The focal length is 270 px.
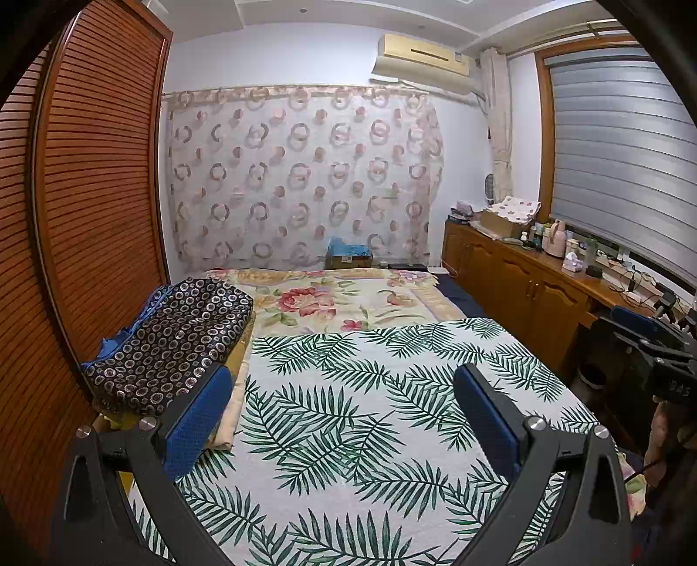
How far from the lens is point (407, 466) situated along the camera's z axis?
0.871ft

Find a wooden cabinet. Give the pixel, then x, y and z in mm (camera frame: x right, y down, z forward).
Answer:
(523, 288), at (1190, -29, 1480)

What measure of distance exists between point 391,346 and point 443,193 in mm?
2224

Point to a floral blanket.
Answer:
(349, 301)

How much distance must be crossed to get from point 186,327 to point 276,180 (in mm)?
1910

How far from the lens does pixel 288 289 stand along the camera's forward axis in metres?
1.351

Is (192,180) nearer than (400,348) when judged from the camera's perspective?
No

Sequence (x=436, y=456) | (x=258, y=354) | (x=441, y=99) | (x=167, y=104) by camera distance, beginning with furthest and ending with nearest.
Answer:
(x=441, y=99) > (x=167, y=104) > (x=258, y=354) > (x=436, y=456)

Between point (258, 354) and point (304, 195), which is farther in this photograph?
point (304, 195)

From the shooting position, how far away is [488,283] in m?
1.860

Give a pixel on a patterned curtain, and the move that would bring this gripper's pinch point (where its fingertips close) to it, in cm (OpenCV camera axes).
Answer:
[301, 174], offset (-33.3, -98.4, 188.1)

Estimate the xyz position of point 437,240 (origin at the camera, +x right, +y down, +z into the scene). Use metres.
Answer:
(0.911, -0.495, 2.447)

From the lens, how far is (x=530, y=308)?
141.5 centimetres

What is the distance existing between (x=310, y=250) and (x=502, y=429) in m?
2.271

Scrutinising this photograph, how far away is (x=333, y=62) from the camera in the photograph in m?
1.629

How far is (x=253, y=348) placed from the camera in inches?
18.18

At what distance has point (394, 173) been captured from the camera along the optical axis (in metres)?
2.122

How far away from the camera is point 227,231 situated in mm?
2070

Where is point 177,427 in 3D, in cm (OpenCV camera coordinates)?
(-5.3, 4.3, 6.6)

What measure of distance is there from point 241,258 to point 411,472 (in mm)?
2204
